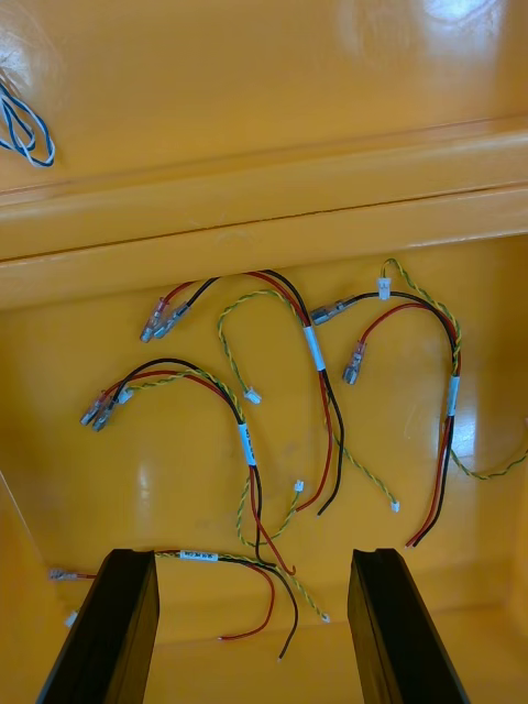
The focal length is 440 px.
Input: Compute the depth of pixel (168,613) in camera coordinates. I need it in m.
Output: 0.291 m
Input: Tell me how far into the scene pixel (362,40) sits, measured from the camera. I need it in m.
Output: 0.166 m
Input: Who is nearer to the camera, pixel (485,123) or pixel (244,427)?
Output: pixel (485,123)
Input: depth from camera for pixel (180,344)
I need it in m.
Output: 0.213 m
Input: What distance is pixel (437,426) from the camera at (m)?
Output: 0.238 m
Input: How far away from the viewer does pixel (288,309) sit (m)?
Output: 0.208 m
